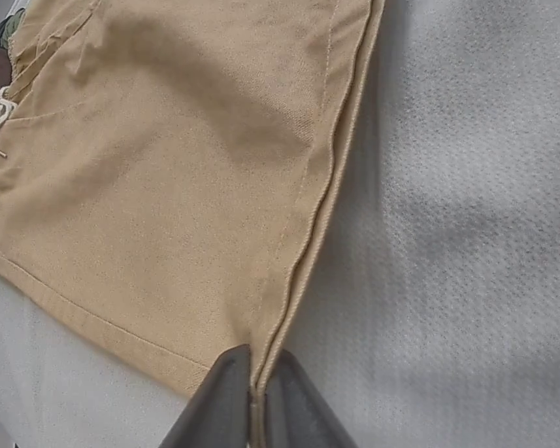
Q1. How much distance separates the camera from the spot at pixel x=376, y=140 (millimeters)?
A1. 108mm

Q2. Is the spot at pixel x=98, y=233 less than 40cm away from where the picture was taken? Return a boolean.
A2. true

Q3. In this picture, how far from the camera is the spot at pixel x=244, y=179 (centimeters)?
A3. 13.0cm

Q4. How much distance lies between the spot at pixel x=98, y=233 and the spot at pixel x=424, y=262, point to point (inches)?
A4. 6.3in

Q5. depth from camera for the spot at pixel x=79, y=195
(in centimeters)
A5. 18.4cm

